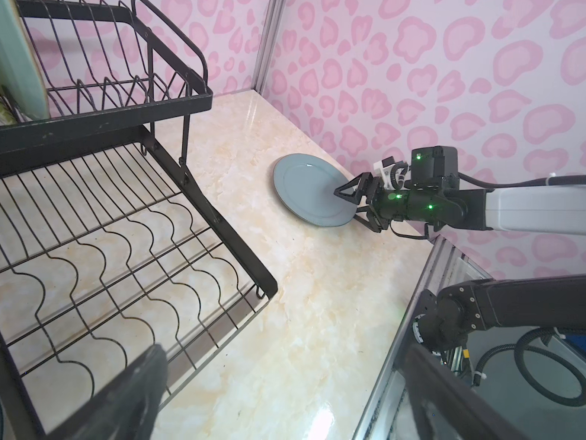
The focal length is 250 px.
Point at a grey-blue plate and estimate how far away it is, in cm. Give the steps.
Pixel: (306, 180)
Endpoints: (273, 170), (355, 210)
Size in pixels = √((355 - 273)² + (210 - 170)²) = 91 px
True size ≈ 22.6 cm
Depth = focal length · true size / size in pixels = 250 · 22.6 / 91 = 62.1 cm
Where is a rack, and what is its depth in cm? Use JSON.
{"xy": [95, 259], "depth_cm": 37.5}
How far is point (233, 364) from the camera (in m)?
0.359
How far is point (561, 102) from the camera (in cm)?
47.3
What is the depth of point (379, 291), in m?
0.519
